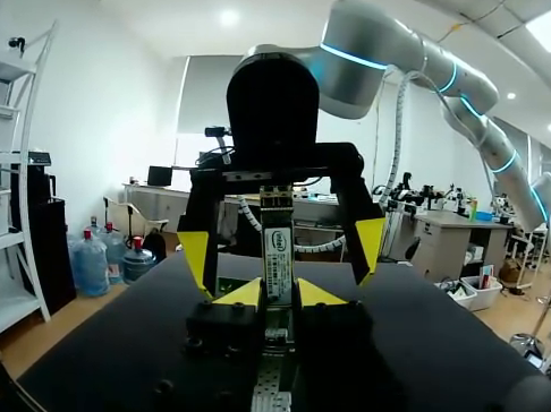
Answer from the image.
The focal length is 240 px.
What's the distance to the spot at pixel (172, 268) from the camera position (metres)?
About 0.513 m

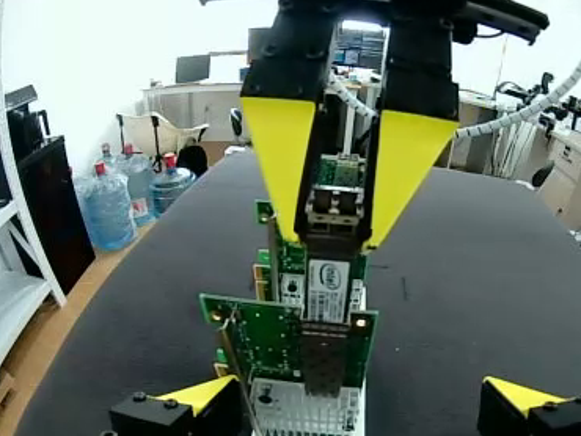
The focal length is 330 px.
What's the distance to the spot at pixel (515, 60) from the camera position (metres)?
About 2.181 m

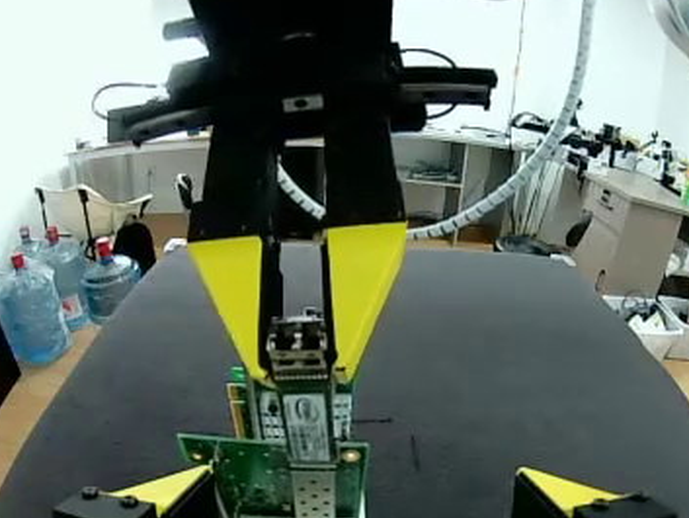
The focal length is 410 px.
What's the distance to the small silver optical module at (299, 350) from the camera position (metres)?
About 0.092 m

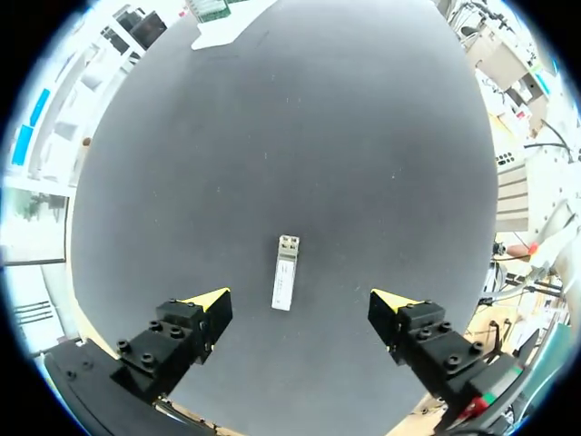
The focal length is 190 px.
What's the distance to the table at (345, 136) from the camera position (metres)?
About 0.146 m

